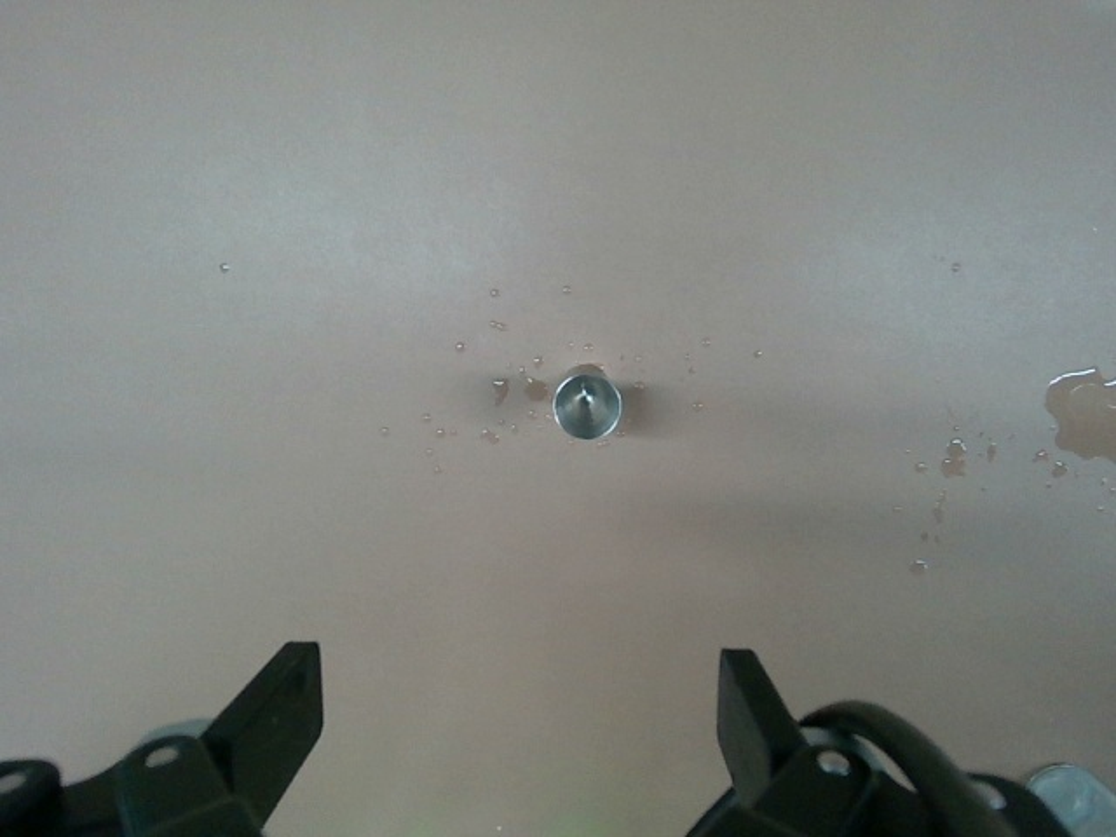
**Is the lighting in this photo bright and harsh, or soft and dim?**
Soft and fairly dim

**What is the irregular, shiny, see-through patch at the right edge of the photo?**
A small puddle of clear liquid

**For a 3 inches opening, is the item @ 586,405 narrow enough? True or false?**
True.

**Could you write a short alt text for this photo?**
A small round metallic object sits among scattered droplets on a plain pale surface, with black gripper fingers at the bottom.

